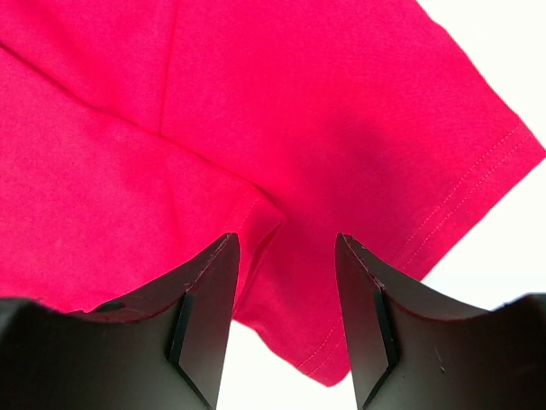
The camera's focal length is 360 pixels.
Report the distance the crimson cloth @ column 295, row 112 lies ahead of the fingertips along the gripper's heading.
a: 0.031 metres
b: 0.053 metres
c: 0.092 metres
b
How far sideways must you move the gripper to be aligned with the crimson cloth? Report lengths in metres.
Right by 0.004 metres.
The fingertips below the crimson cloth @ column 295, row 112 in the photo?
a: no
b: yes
b
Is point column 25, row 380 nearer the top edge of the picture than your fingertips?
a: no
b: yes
a
